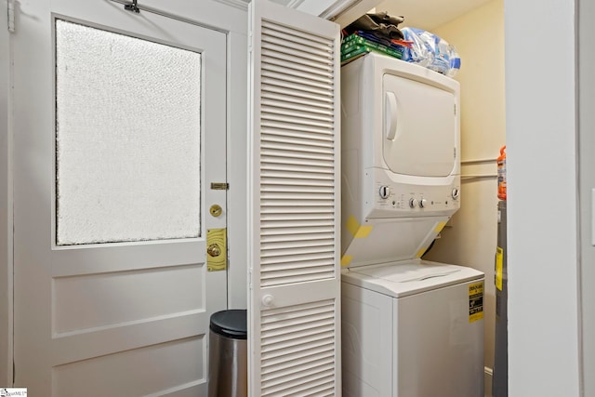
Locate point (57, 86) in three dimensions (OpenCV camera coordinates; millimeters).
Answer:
(-1073, -498, 1511)

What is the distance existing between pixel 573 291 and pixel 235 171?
1.58m

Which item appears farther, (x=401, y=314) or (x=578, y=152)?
(x=401, y=314)

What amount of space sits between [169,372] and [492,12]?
2.93 meters

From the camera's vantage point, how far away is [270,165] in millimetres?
1468

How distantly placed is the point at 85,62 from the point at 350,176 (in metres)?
1.39

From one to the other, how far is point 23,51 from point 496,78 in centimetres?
257

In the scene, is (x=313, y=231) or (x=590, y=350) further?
(x=313, y=231)

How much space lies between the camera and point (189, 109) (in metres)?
1.83

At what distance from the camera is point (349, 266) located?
6.25 feet

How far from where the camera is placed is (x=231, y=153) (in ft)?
6.32

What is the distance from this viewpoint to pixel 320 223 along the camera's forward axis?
1.61 m

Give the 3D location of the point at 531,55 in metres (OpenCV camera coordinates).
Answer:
(0.57, -0.35, 0.82)

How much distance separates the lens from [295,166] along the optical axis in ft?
5.04

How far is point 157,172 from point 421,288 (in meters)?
1.44

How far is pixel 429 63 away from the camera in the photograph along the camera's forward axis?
197 cm

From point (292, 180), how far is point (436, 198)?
36.8 inches

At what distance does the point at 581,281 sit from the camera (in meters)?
0.74

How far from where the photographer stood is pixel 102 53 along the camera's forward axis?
161cm

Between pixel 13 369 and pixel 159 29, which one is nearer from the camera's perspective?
pixel 13 369

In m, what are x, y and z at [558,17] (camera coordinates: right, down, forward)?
(0.59, -0.41, 0.76)

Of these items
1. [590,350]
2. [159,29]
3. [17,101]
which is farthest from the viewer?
[159,29]

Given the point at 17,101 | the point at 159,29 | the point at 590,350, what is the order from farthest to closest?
the point at 159,29
the point at 17,101
the point at 590,350
